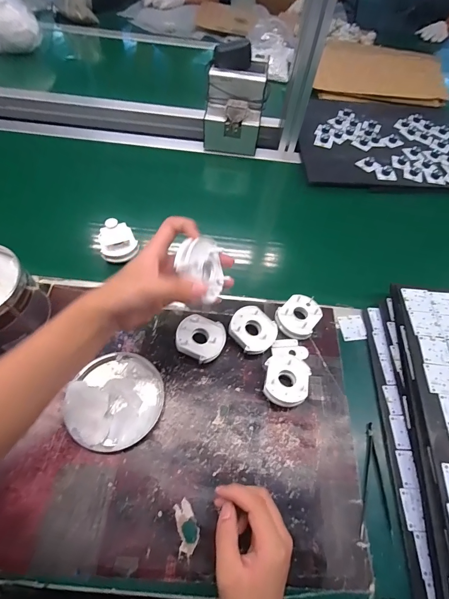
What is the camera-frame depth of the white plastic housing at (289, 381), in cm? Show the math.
Edge pixels: (287, 355), (287, 407)
Physical span across the view ~ 7.5 cm
Span in the image = 407 - 355 = 52 px
Focal length ~ 320 px
Depth = focal length * physical span / span in the image = 320 * 7.5 / 52 = 46.2 cm
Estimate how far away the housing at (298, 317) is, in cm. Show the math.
Edge pixels: (310, 297), (286, 336)
Physical span across the view ~ 7.3 cm
Span in the image = sqrt((310 - 286)**2 + (336 - 297)**2) = 46 px
Depth = focal length * physical span / span in the image = 320 * 7.3 / 46 = 50.8 cm
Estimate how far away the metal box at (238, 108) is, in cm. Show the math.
Edge pixels: (252, 61), (242, 155)
Physical span across the view ~ 22.0 cm
Span in the image = sqrt((252 - 242)**2 + (155 - 61)**2) = 95 px
Depth = focal length * physical span / span in the image = 320 * 22.0 / 95 = 74.1 cm
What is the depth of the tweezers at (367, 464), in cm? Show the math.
Edge pixels: (371, 422), (361, 541)
Physical span across the view ~ 15.3 cm
Span in the image = sqrt((371 - 361)**2 + (541 - 422)**2) = 119 px
Depth = focal length * physical span / span in the image = 320 * 15.3 / 119 = 41.1 cm
